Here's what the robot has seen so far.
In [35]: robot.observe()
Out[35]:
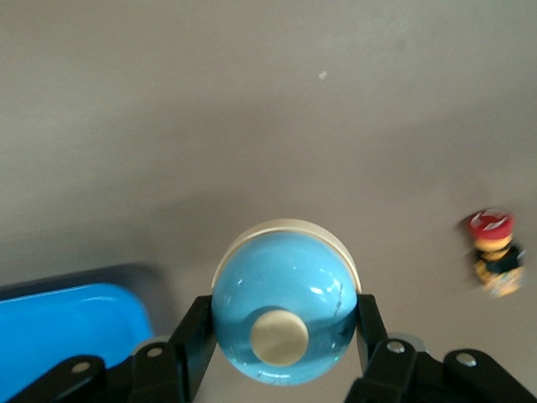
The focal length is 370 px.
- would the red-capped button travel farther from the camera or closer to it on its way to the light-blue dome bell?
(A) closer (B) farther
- A
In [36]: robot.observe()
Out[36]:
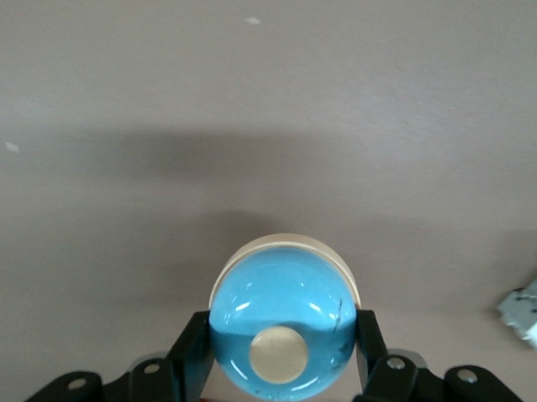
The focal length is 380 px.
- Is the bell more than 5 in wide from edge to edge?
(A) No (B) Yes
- A
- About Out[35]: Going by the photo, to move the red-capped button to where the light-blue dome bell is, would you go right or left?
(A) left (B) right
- A
